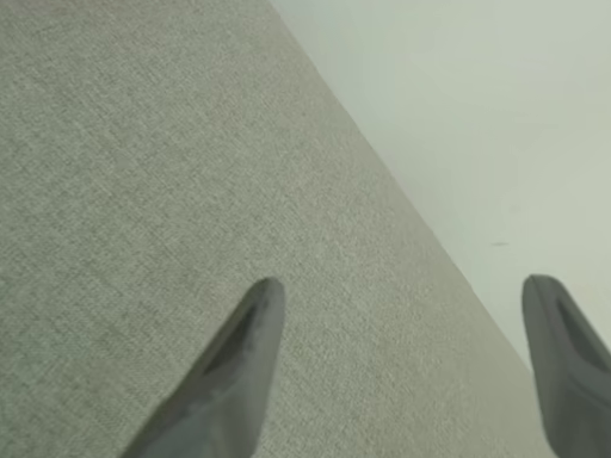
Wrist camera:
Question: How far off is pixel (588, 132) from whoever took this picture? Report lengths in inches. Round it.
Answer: The camera sees pixel (588, 132) at a depth of 23 in.

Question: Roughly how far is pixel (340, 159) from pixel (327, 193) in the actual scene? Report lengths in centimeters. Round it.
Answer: Pixel (327, 193) lies at a distance from pixel (340, 159) of about 5 cm.

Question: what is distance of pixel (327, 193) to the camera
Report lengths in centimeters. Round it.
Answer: The camera is separated from pixel (327, 193) by 35 cm.

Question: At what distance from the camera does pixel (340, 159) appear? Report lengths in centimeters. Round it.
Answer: Relative to the camera, pixel (340, 159) sits at a depth of 39 cm.

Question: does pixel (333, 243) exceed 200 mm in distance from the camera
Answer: yes

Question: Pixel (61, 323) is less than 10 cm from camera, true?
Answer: no

